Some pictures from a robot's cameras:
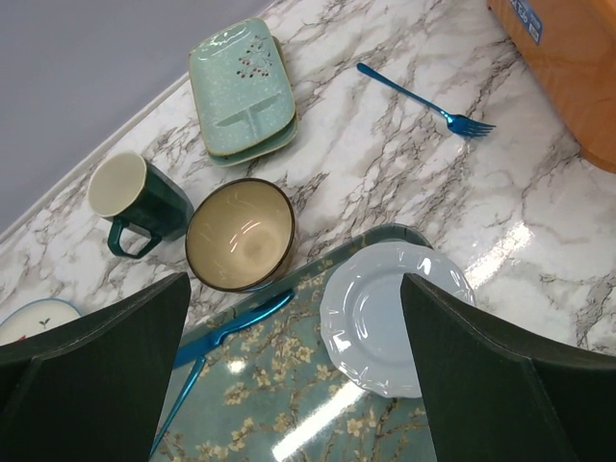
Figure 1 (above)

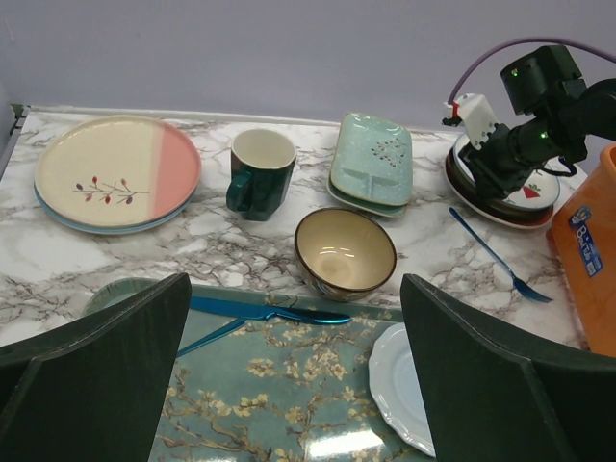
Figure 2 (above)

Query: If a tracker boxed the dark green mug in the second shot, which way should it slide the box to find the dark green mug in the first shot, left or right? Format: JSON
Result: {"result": "left"}
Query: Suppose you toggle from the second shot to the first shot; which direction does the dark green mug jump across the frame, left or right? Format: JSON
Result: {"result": "left"}
